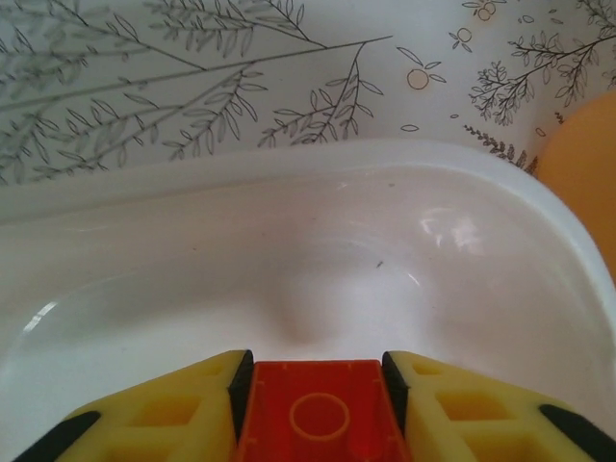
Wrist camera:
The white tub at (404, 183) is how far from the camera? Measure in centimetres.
It's about 12.8cm away.
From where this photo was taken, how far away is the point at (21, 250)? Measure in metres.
Its depth is about 0.107m.
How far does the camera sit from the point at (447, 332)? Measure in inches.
5.1in, roughly.
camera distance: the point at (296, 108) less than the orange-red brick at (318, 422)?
no
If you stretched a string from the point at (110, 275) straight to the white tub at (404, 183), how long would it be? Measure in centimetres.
Approximately 9.8cm.
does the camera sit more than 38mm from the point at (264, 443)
yes
